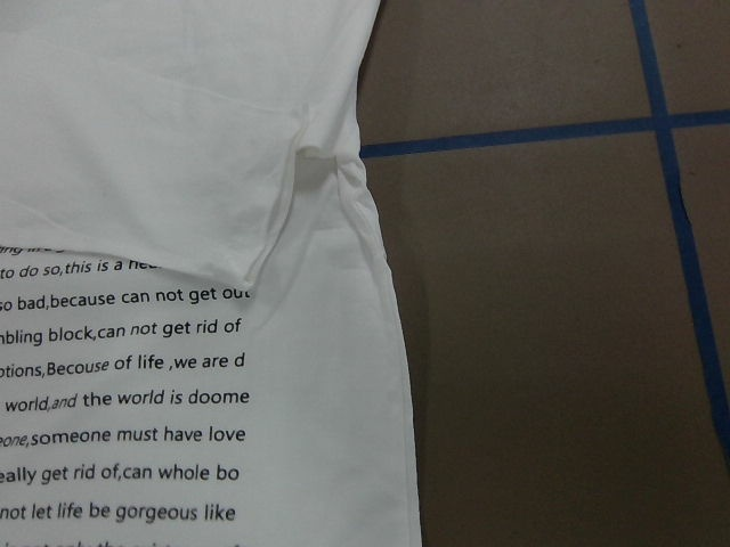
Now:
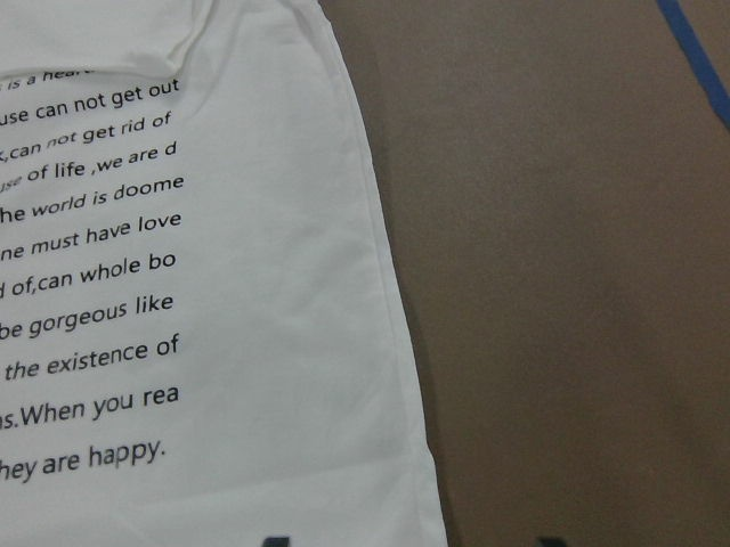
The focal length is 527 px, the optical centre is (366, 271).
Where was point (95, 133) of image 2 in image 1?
[173, 328]
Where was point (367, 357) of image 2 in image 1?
out of view
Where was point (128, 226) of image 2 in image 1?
[200, 433]
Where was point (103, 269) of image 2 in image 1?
[177, 469]
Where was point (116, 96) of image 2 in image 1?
[193, 293]
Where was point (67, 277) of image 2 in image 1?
[148, 471]
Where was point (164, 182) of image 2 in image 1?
[232, 395]
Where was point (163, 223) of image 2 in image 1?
[230, 437]
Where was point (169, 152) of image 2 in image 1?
[238, 363]
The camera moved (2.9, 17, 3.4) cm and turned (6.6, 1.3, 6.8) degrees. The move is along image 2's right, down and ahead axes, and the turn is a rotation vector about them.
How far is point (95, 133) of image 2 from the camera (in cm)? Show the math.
Match in image 1: (173, 328)
Lens distortion: small
Corrected for the turn = (173, 328) rotated by (-6.6, -1.3, -6.8) degrees = (167, 415)
Disparity in y = 415 - 133 = 282 px
Pixels from centre = 415 - 271 = 144 px
Depth = (focal length * move down - pixels from centre * move ahead) / disparity = (527 * 17 - 144 * 3.4) / 282 = (8959 - 489.6) / 282 = 8469.4 / 282 = 30.0 cm
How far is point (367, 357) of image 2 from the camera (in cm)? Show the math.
Match in image 1: out of view, so can't triangulate
Estimated depth ~ 22.5 cm
